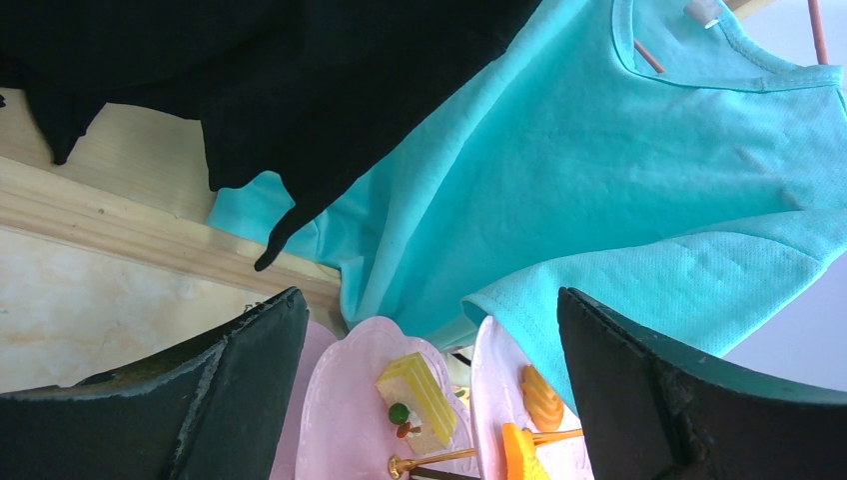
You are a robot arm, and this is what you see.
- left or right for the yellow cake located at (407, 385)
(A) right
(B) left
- (B) left
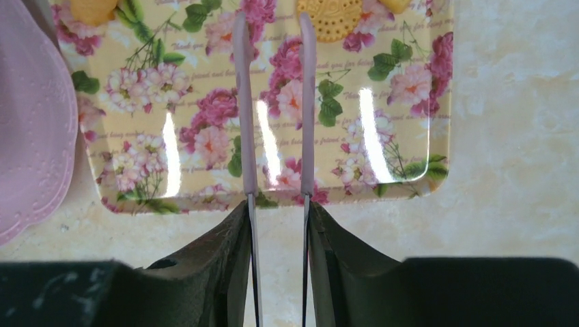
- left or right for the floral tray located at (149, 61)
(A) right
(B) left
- (B) left
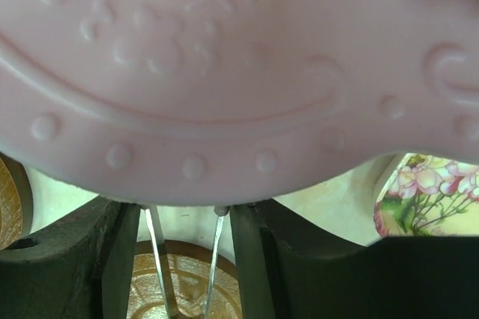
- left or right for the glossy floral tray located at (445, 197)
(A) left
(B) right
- (B) right
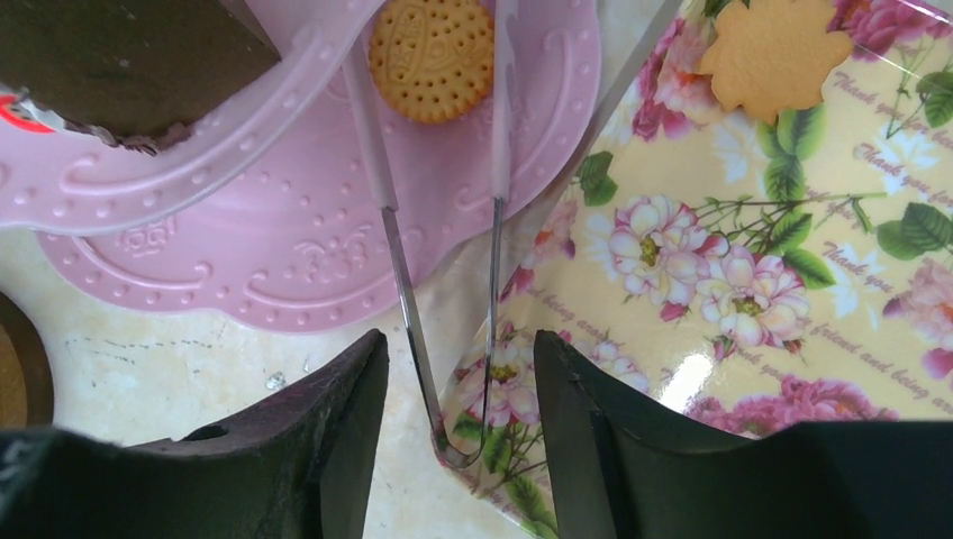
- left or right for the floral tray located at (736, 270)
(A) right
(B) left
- (A) right
